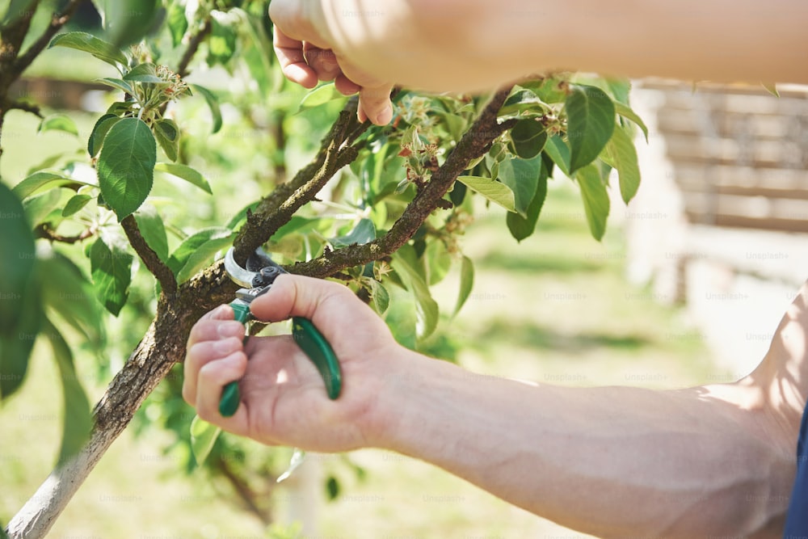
(1) Verify: width of the tree branch seen at (422, 200) > 3.5 centimeters?
A. No
B. Yes
Solution: A.
(2) The green leaf seen at (70, 398) and the tree branch seen at (422, 200): distance?
A. 71 centimeters
B. 36 centimeters
C. 19 centimeters
D. 137 centimeters
Solution: B.
